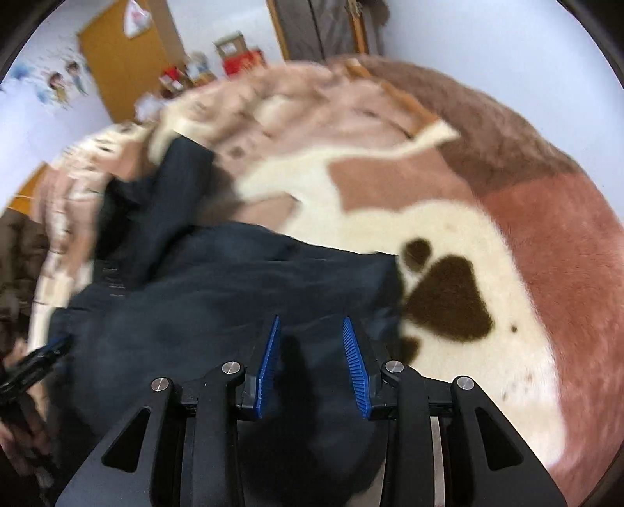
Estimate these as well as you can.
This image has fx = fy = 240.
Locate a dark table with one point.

dark table not visible

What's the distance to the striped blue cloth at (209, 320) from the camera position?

no striped blue cloth in this image

